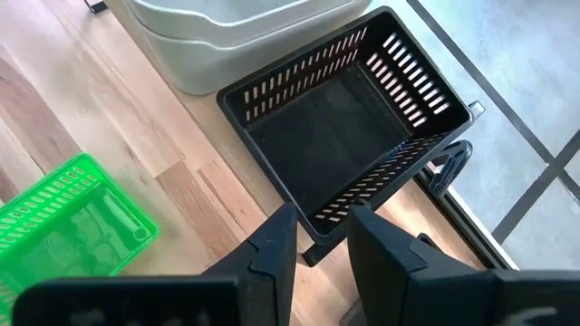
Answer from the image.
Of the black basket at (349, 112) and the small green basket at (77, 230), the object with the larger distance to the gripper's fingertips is the small green basket.
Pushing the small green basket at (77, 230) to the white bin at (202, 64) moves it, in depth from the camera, closer
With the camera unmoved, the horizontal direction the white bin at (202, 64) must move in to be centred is right.
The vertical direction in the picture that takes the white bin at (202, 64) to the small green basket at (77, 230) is down.
